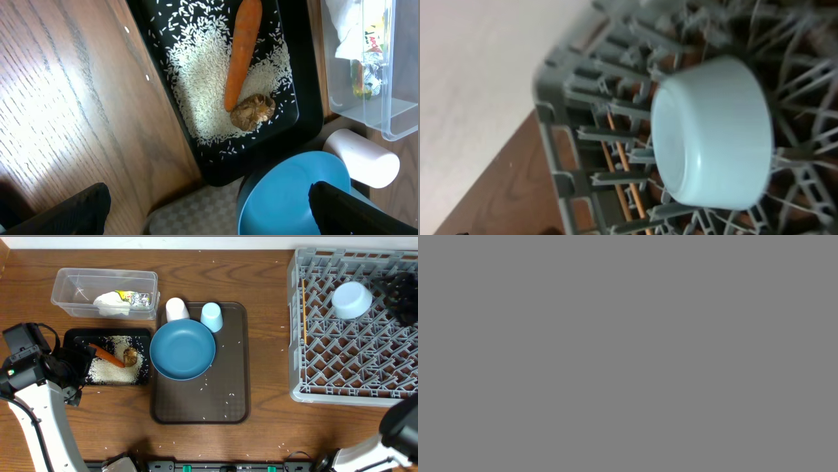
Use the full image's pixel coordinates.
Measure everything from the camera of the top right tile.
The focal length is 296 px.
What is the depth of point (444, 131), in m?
0.53
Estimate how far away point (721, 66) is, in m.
0.20
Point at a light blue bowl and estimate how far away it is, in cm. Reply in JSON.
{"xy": [712, 143], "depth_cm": 18.3}
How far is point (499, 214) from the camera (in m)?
0.64
